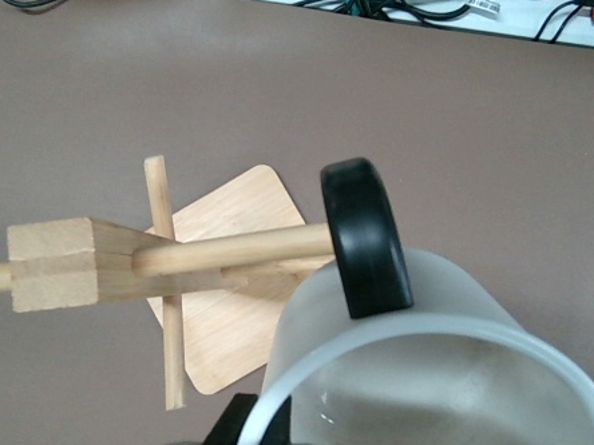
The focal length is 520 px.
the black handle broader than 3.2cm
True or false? false
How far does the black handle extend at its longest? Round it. 4cm
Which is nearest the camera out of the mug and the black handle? the black handle
